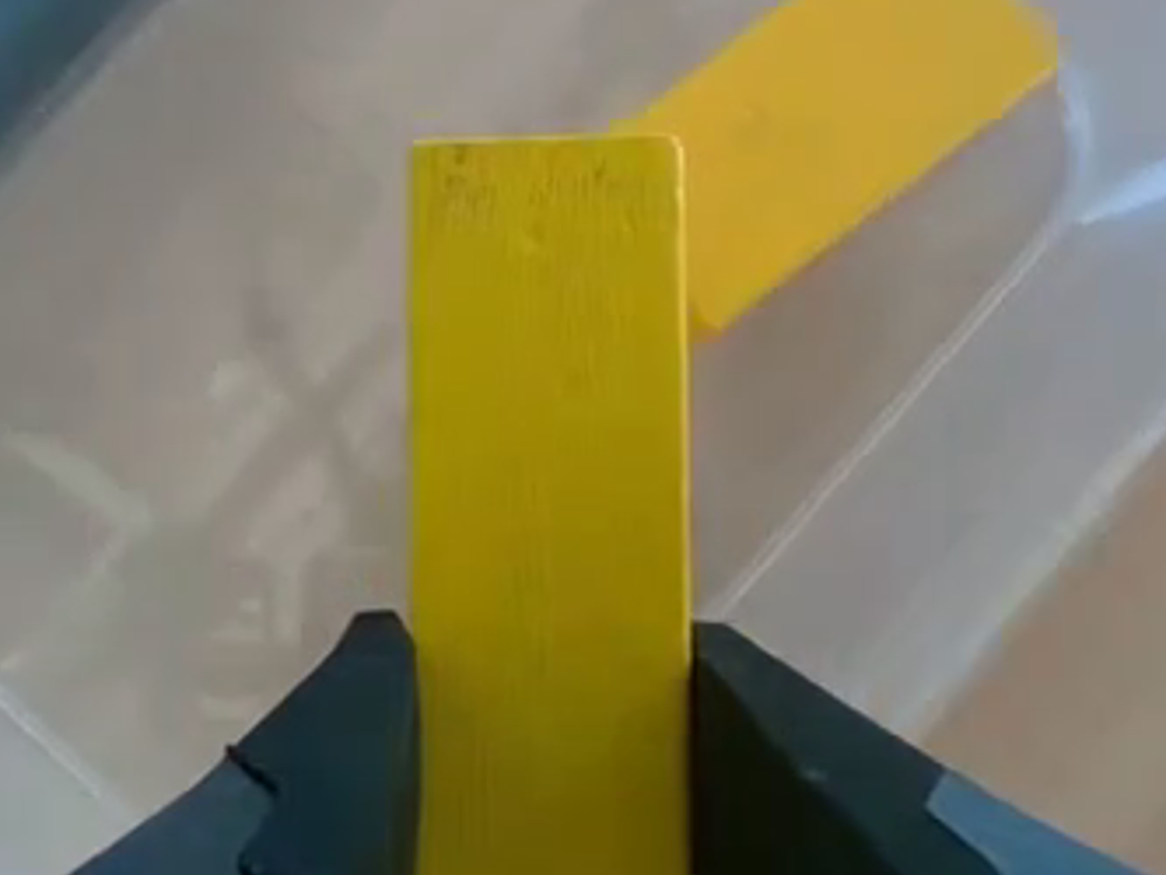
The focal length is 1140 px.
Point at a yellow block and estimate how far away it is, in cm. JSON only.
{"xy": [547, 218], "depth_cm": 9.6}
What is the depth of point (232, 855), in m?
0.06
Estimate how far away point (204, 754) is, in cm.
15.9
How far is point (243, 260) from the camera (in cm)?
16.1
